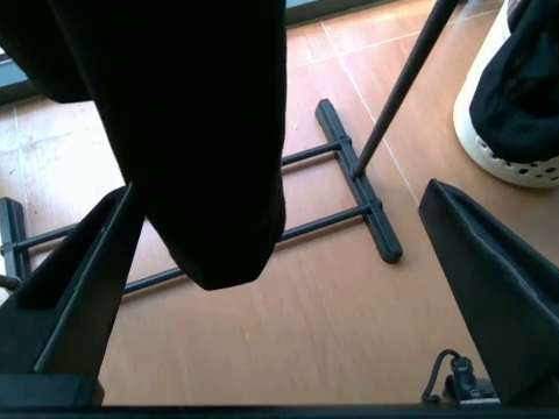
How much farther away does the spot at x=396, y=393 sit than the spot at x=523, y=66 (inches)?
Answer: 5.0 in
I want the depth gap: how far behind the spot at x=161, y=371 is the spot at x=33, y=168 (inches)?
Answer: 5.2 in
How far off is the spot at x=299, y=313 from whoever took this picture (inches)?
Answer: 33.0 in
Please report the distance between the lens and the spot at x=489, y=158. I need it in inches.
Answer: 35.9 in
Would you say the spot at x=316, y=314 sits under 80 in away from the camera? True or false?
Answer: True
